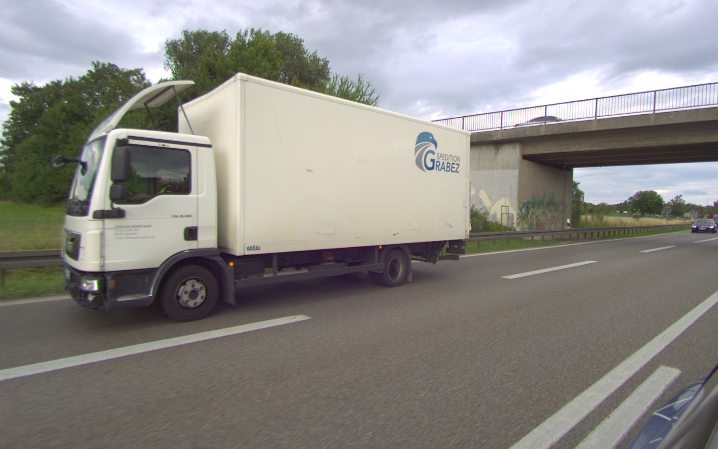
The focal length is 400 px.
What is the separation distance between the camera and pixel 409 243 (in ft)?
27.9

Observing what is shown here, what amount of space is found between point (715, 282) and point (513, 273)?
423 centimetres

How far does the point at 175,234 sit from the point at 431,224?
535 cm

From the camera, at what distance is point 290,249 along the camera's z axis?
6.29 meters

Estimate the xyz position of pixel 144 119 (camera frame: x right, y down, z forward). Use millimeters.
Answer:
(-3636, -1709, 6586)

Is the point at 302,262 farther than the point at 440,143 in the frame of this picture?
No

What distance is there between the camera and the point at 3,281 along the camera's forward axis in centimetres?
820

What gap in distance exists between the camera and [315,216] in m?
6.61

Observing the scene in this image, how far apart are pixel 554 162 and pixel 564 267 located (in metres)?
19.4

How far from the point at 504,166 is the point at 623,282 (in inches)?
670

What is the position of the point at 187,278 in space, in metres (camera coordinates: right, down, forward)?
(-2.57, 0.78, 5.90)

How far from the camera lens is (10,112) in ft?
172

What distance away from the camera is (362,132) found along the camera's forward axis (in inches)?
286

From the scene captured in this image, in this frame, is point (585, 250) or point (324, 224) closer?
point (324, 224)

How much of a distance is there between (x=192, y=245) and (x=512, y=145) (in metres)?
23.3

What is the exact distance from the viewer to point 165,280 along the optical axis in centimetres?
516

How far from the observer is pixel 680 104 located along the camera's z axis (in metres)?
19.6

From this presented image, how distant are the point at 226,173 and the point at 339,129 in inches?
84.9

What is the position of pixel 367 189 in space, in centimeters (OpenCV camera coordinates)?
(14, -63, 739)

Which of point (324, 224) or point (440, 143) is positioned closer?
point (324, 224)

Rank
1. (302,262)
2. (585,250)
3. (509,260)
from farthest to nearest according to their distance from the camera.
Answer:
(585,250)
(509,260)
(302,262)

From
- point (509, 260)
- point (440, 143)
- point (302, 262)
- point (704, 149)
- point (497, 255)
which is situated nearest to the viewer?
point (302, 262)

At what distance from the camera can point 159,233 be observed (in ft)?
16.8
